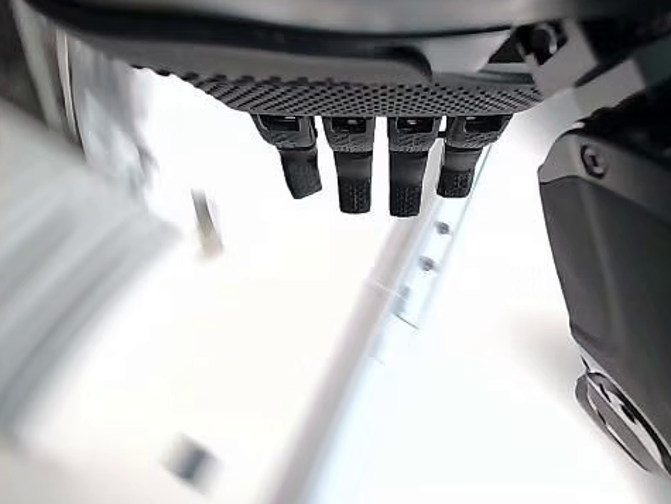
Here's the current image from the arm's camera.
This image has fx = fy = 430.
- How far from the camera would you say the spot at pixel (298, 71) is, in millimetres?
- Depth: 70 mm.
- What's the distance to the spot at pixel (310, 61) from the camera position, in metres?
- It's 0.066 m away.
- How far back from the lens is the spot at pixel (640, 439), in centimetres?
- 8.0 cm, roughly.
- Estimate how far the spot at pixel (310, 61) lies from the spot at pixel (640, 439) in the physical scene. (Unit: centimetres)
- Best guess: 9.6 cm.
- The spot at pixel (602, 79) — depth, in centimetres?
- It's 5.7 cm away.
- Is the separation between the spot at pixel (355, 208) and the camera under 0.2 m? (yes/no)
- yes
